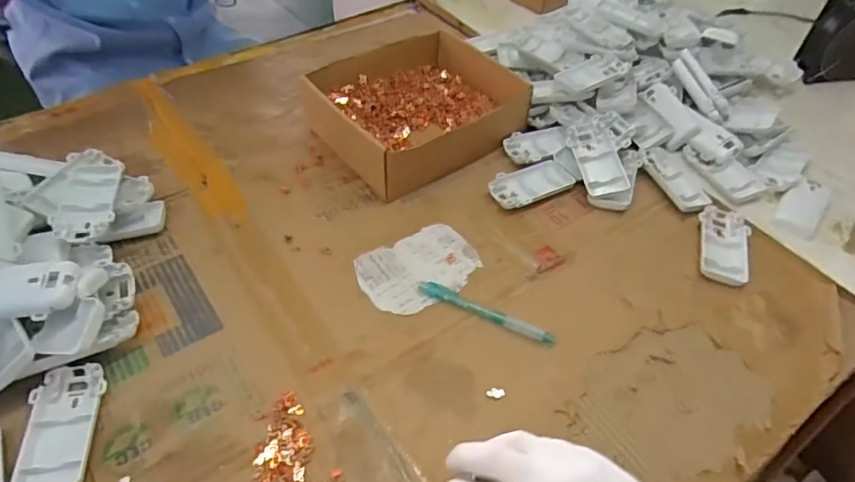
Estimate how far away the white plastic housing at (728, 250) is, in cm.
58.2
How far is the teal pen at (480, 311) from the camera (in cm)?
51.1
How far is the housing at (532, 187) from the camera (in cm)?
62.2
